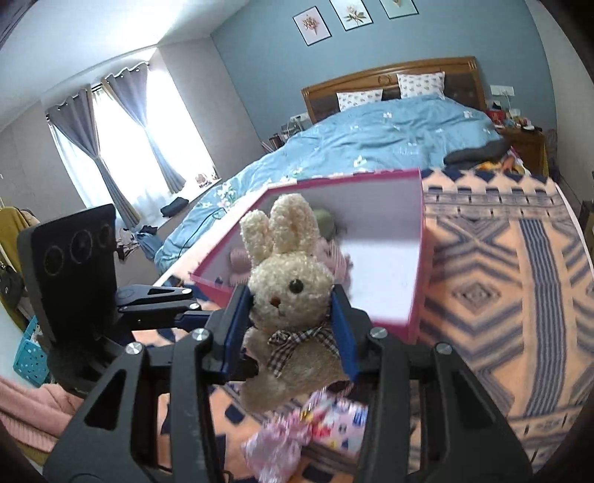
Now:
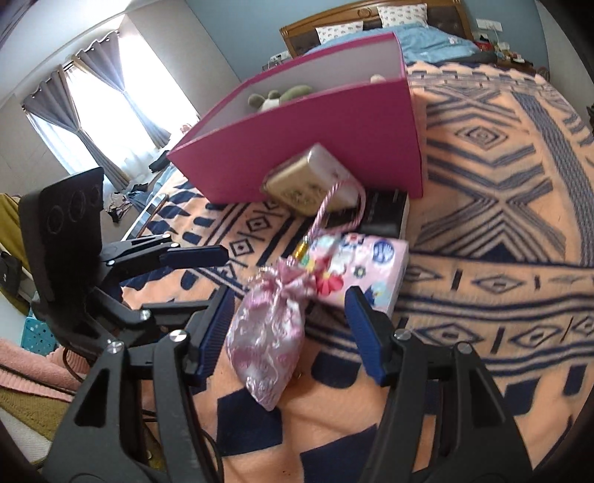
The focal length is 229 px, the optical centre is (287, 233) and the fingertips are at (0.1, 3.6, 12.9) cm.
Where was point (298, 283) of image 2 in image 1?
[300, 435]
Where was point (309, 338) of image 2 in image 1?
[303, 456]
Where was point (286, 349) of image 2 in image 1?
[288, 468]
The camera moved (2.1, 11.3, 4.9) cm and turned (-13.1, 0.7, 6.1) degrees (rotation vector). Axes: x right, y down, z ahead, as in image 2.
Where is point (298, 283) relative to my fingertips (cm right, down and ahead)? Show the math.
In image 1: (300, 435)
Lens distortion: too large to triangulate
Depth by eye ≈ 13.4 cm
Right of the camera = (x − centre x) × depth / focal length = (298 − 287) × 13.4 / 229 = 0.6 cm
Down from the camera = (y − centre y) × depth / focal length = (283 − 233) × 13.4 / 229 = 2.9 cm
From the fingertips = (right, down, depth) − fingertips = (0.6, 2.9, 13.4) − (0.1, 3.6, 12.9) = (0.5, -0.7, 0.5) cm
Between the fingers? maybe
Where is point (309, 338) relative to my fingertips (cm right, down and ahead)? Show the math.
In image 1: (303, 456)
Lens distortion: too large to triangulate
Depth by eye ≈ 14.9 cm
Right of the camera ≈ 1.6 cm
Down from the camera ≈ 7.5 cm
From the fingertips = (right, down, depth) − fingertips = (1.6, 7.5, 14.9) − (0.1, 3.6, 12.9) = (1.5, 3.9, 2.0) cm
Between the fingers? no
